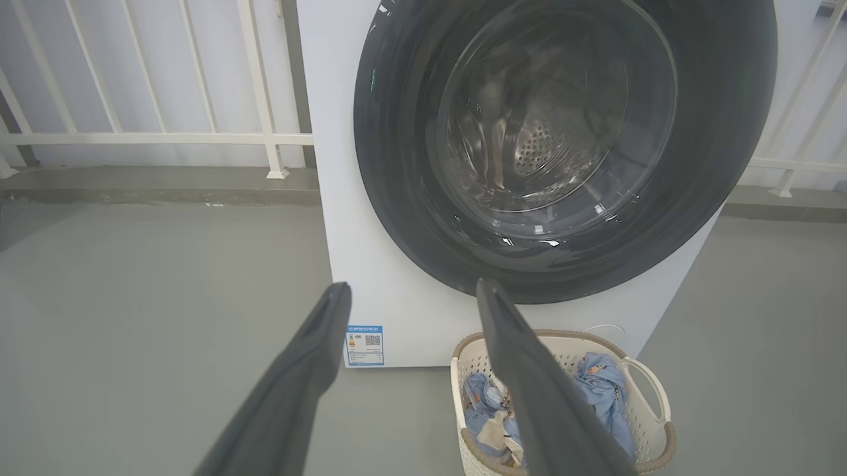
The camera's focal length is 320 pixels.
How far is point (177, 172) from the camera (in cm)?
117.9
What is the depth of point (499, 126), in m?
0.435
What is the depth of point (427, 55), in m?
0.337
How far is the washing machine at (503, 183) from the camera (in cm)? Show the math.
Actual size ≈ 52.7 cm
Edges: (320, 183), (734, 183)
Size in pixels = 734 − 320 = 414 px
Depth = focal length × actual size ÷ size in pixels = 320 × 52.7 ÷ 414 = 40.7 cm
